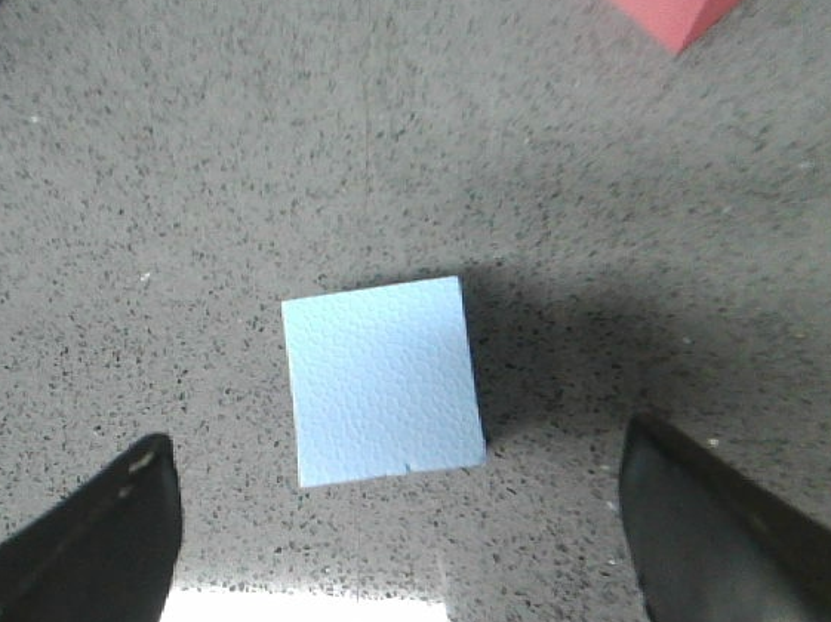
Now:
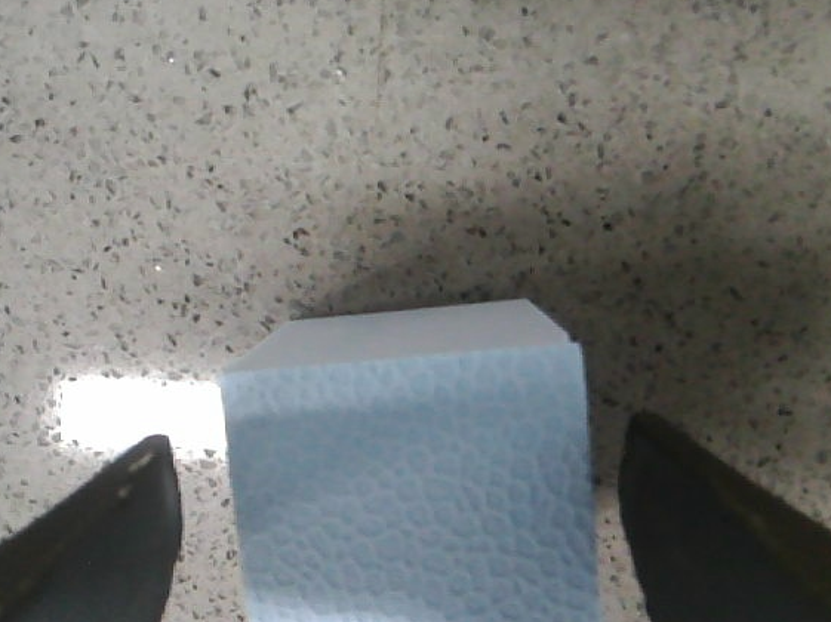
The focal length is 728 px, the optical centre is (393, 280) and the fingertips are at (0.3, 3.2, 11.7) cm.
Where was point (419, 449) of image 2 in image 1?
[381, 333]
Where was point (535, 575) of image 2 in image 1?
[442, 393]
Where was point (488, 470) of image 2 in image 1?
[415, 341]
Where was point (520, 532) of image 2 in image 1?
[433, 371]
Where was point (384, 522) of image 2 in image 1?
[364, 370]
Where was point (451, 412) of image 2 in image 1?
[396, 316]
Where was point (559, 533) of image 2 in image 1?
[452, 370]
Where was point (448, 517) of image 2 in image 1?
[396, 366]
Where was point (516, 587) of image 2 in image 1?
[433, 400]
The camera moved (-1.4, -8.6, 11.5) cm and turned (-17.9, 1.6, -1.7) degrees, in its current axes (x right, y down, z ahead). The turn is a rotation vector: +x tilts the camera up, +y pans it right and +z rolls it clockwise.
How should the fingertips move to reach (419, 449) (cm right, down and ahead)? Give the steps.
Match in image 1: (381, 333)
Lens distortion: small
With the camera's turn undone = (381, 333) rotated by (17.9, -1.6, 1.7) degrees = (362, 101)
Disparity in y = 101 - 449 = -348 px
Pixels from centre = 101 - 280 = -179 px
Depth = (focal length * move down - pixels from centre * move ahead) / disparity = (728 * (-8.6) - (-179) * 11.5) / (-348) = (-6260.8 - (-2058.5)) / (-348) = -4202.3 / (-348) = 12.1 cm
Right of the camera = (x - centre x) * depth / focal length = (419 - 393) * 12.1 / 728 = 0.4 cm
Down from the camera = (y - centre y) * depth / focal length = (449 - 280) * 12.1 / 728 = 2.8 cm
Offset = (right, down, depth) - fingertips = (0.4, 2.8, 12.1) - (0.3, 3.2, 11.7) = (0.1, -0.4, 0.4) cm
Would the fingertips close on that exact spot? maybe
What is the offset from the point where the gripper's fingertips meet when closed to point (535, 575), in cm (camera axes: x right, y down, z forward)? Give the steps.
Match in image 1: (442, 393)
Lens distortion: small
With the camera's turn undone = (442, 393) rotated by (17.9, -1.6, 1.7) degrees = (421, 165)
Disparity in y = 165 - 575 = -410 px
Pixels from centre = 165 - 280 = -115 px
Depth = (focal length * move down - pixels from centre * move ahead) / disparity = (728 * (-8.6) - (-115) * 11.5) / (-410) = (-6260.8 - (-1322.5)) / (-410) = -4938.3 / (-410) = 12.0 cm
Right of the camera = (x - centre x) * depth / focal length = (535 - 393) * 12.0 / 728 = 2.3 cm
Down from the camera = (y - centre y) * depth / focal length = (575 - 280) * 12.0 / 728 = 4.9 cm
Offset = (right, down, depth) - fingertips = (2.3, 4.9, 12.0) - (0.3, 3.2, 11.7) = (2.0, 1.7, 0.3) cm
Would the fingertips close on that exact spot? maybe
